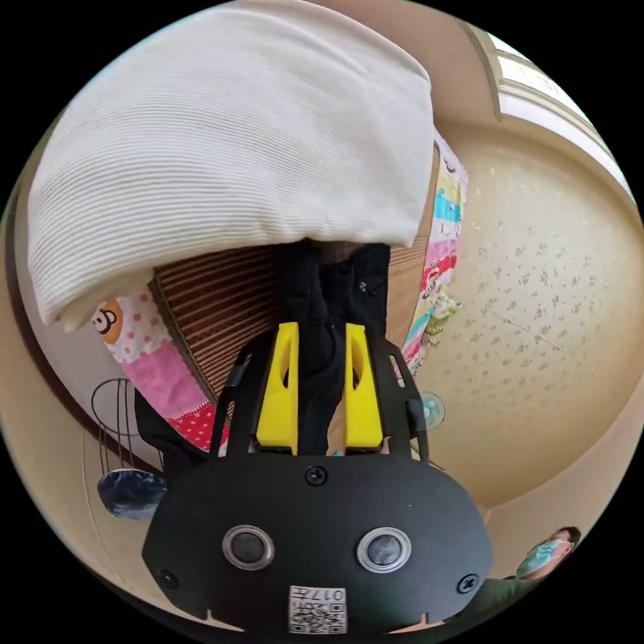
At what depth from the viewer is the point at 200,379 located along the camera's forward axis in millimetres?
219

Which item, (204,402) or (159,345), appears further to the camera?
(204,402)

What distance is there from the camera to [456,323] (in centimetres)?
126.5

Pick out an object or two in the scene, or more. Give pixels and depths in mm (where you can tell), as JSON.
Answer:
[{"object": "white pillow", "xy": [228, 147]}, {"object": "woven straw mat", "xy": [215, 296], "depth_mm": 199}]

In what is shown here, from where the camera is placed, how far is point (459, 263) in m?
1.067

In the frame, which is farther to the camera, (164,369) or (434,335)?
(434,335)

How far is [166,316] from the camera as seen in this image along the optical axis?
0.536 feet

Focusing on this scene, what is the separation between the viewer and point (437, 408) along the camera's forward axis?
1.416 metres

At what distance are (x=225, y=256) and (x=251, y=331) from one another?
0.109 meters

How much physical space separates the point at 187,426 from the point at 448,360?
5.875 ft

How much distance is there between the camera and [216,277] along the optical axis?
19.2 cm

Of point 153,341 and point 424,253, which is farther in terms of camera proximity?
point 424,253

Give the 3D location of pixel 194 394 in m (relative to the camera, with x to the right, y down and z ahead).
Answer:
(-0.180, 0.092, 0.219)

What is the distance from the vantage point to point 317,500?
4.1cm

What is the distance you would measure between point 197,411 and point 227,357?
10.0 centimetres

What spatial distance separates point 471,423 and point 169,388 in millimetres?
2301

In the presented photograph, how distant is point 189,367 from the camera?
0.202 metres

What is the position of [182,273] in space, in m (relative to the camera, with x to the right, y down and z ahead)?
(-0.148, -0.058, 0.162)
